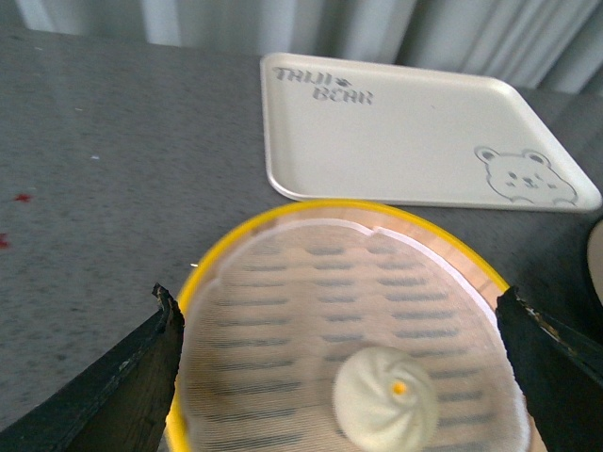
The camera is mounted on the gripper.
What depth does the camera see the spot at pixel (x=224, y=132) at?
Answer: Approx. 41.1 cm.
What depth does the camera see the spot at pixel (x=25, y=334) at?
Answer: Approx. 24.1 cm.
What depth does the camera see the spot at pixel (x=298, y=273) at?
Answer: Approx. 27.2 cm.
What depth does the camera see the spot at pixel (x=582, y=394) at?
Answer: Approx. 7.2 cm.
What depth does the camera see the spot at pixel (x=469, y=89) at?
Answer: Approx. 58.2 cm.
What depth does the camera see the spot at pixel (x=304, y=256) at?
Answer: Approx. 28.0 cm.
